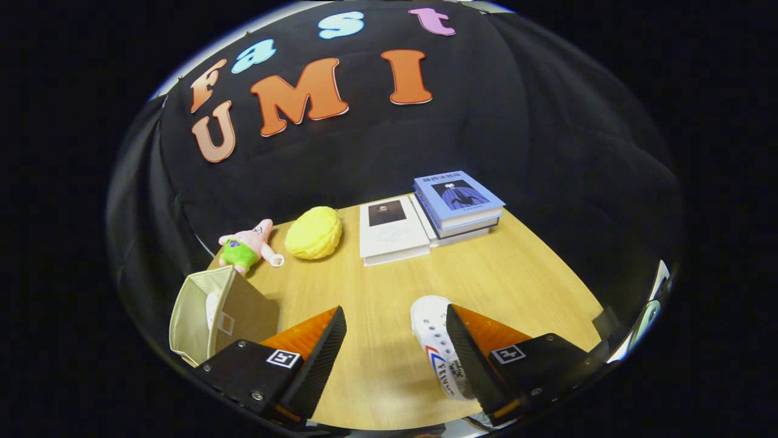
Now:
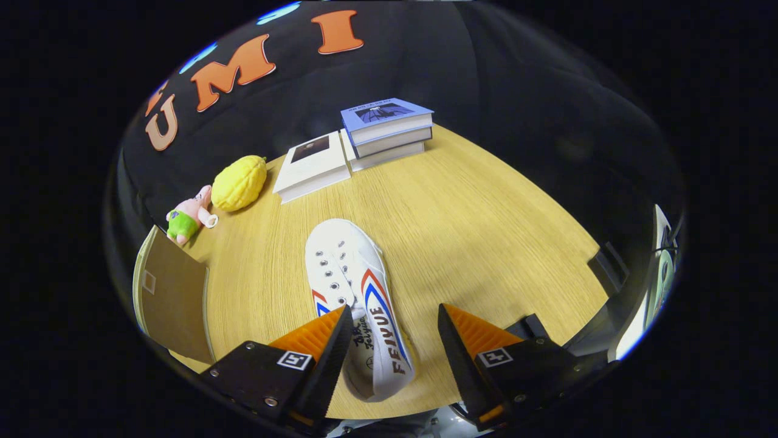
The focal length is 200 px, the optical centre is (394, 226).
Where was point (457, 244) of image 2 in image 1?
[515, 315]
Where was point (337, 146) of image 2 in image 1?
[414, 218]
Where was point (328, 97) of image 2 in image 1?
[397, 154]
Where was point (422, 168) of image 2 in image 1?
[488, 251]
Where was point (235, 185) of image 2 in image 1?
[318, 239]
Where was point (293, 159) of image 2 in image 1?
[370, 222]
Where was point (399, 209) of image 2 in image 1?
[475, 287]
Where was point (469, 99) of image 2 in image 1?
[517, 167]
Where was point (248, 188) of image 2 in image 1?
[329, 244]
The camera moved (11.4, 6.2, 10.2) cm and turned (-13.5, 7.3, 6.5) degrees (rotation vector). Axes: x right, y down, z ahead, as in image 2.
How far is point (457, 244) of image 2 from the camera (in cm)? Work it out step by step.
Match in image 1: (515, 315)
Lens distortion: too large to triangulate
Depth by eye ~ 22.6 cm
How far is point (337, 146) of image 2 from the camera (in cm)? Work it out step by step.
Match in image 1: (414, 218)
Lens distortion: too large to triangulate
Depth by eye ~ 44.6 cm
